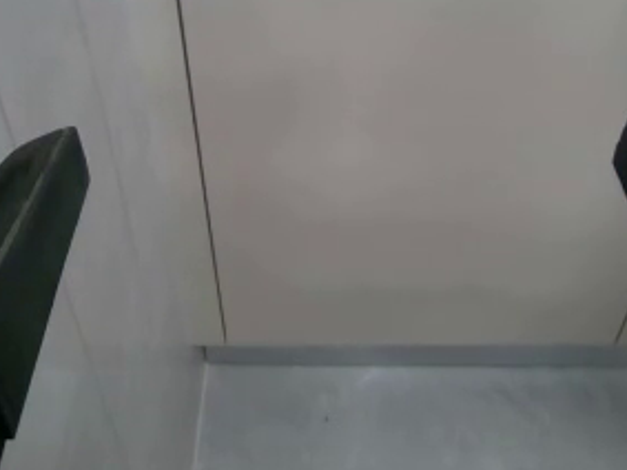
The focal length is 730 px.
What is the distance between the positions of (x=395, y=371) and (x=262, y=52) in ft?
1.54

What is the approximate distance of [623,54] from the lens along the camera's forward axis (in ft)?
1.61

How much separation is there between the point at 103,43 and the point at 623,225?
451mm

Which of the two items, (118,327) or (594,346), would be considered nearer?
(118,327)

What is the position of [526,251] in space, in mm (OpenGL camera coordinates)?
(186, -14, -633)

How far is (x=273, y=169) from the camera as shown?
0.56 metres

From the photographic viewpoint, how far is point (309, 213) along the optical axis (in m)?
0.60

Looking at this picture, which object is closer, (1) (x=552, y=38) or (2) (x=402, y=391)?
(1) (x=552, y=38)

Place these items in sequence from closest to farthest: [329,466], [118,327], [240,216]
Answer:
[118,327] → [240,216] → [329,466]

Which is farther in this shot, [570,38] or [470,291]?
[470,291]

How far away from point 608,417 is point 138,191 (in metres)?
0.60

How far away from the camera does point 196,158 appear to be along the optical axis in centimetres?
54.9

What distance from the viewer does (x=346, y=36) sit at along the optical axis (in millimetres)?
476

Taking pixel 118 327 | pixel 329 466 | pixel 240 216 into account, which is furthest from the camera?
pixel 329 466

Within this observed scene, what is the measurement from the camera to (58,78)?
32.7cm

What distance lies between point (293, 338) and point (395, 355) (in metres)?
0.17

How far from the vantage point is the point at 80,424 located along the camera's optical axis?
0.40 m

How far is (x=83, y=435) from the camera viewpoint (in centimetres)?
40.7

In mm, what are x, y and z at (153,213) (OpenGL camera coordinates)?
(-118, 16, -537)

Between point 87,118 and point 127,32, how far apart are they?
0.319 feet

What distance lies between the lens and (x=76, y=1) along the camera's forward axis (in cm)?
34.2

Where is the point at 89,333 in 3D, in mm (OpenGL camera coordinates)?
(-125, -55, -405)

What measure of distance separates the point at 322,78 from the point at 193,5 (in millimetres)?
103
